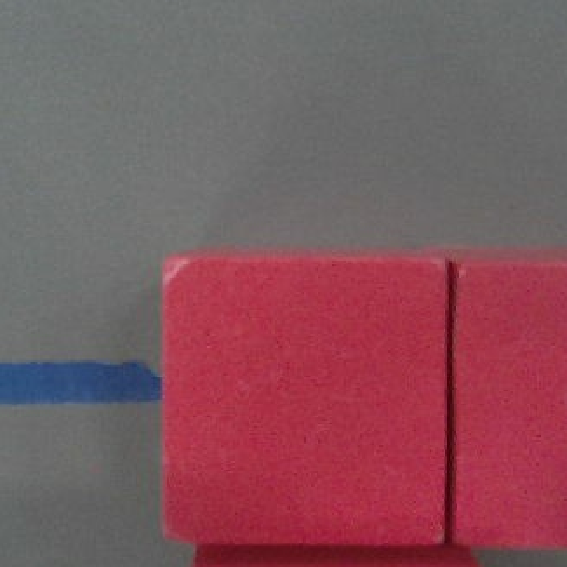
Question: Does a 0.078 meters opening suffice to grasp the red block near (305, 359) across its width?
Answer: yes

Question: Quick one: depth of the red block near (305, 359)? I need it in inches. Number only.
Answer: 5.5

